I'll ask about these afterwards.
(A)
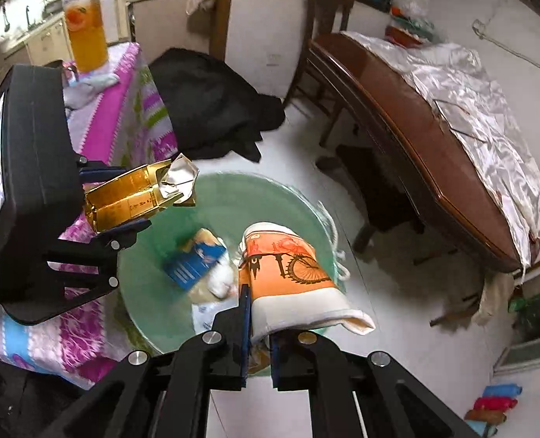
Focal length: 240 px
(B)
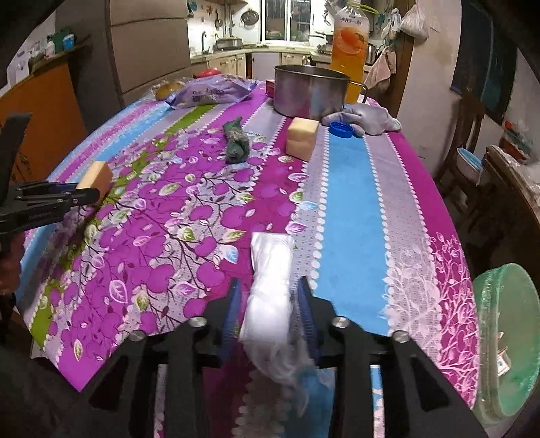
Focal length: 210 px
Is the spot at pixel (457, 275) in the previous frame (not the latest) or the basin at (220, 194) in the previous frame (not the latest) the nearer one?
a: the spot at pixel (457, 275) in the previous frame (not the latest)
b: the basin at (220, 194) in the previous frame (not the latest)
b
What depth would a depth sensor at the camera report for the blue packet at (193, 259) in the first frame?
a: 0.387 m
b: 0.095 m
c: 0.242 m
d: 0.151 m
a
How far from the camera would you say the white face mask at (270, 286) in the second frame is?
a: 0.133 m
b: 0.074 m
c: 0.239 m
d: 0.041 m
a
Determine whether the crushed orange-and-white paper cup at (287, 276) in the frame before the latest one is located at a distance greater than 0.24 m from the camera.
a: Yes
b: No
b
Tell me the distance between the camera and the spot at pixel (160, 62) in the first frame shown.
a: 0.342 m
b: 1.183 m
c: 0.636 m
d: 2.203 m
b
